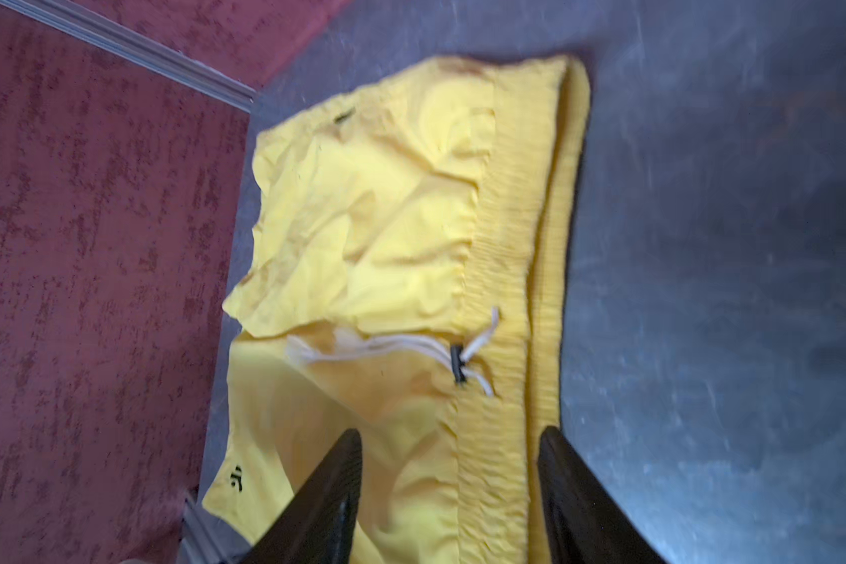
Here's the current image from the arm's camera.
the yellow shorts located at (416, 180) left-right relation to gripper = left
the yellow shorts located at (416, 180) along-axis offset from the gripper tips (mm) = 234
